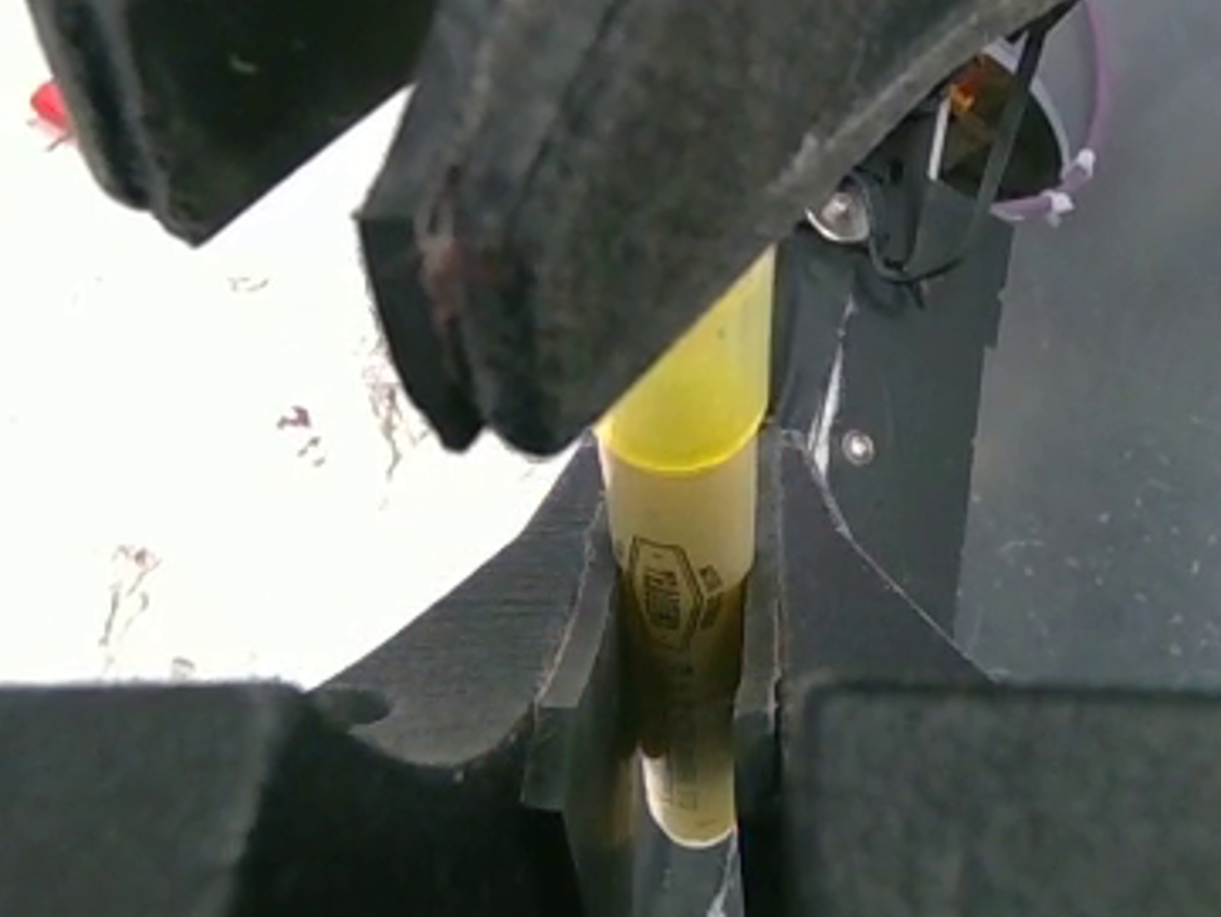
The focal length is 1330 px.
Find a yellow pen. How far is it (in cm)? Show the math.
Location: (681, 539)
Endpoints: (612, 542), (753, 553)
Size in the image = sqrt((753 - 612)^2 + (553 - 542)^2) = 141 px
Actual size: about 1.1 cm
Depth = focal length * actual size / size in the image = 1330 * 1.1 / 141 = 10.4 cm
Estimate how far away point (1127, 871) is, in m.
0.031
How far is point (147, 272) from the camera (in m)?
0.380
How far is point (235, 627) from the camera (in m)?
0.344
